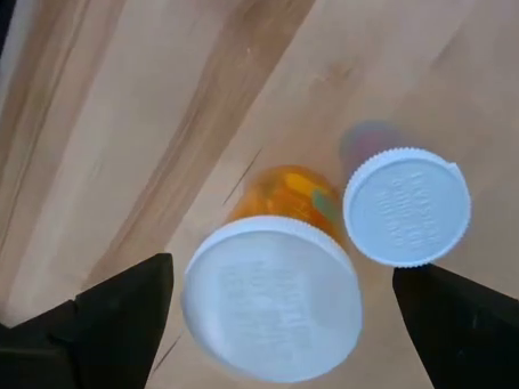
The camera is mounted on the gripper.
If the image were mirrored left-to-right, which side would the white cap at pixel x=273, y=299 be on relative to the smaller white-capped bottle at pixel x=406, y=208, right or left?
Right.

To retreat from the smaller white-capped bottle at pixel x=406, y=208, should a gripper at the image's centre head left or right in the picture?
Left.

